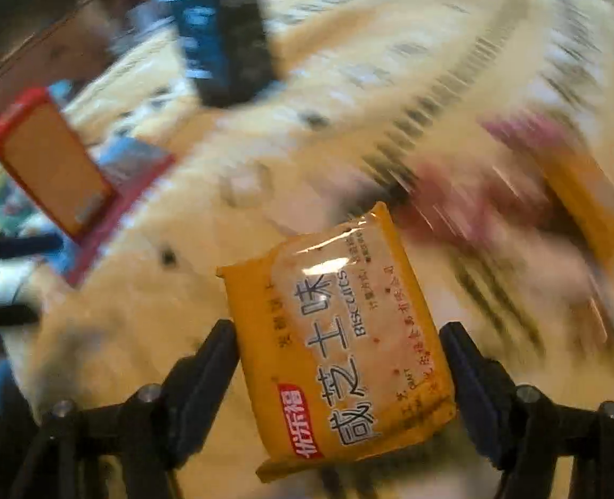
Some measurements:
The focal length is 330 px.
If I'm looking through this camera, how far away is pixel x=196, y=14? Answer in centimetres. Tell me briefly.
Roughly 27.8 cm from the viewpoint.

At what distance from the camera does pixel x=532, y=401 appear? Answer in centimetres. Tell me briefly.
6.1 cm.

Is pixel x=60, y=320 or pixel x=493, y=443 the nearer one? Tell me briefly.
It looks like pixel x=493, y=443 is nearer.

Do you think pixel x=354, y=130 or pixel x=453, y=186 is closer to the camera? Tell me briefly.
Pixel x=453, y=186 is nearer.

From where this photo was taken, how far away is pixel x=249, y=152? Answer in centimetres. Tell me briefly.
It's 27.5 cm away.

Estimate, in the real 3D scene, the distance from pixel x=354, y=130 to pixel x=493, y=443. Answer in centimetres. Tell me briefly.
They're about 24.9 cm apart.

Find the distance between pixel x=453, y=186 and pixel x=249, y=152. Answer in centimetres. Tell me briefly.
approx 17.1 cm

